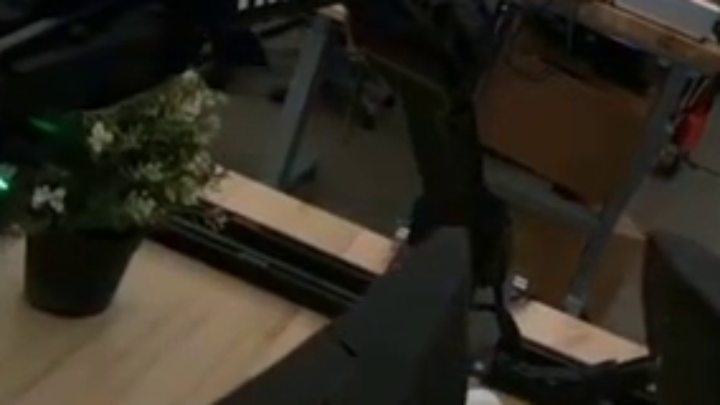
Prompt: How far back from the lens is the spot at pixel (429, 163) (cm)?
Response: 60.2

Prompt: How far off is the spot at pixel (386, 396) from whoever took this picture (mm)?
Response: 65

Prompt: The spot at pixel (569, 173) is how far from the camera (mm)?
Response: 2577

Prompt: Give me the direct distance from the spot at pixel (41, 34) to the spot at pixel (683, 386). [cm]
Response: 21.8

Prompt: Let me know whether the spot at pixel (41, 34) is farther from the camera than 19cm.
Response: yes

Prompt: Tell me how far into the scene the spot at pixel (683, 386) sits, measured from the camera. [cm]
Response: 8.9

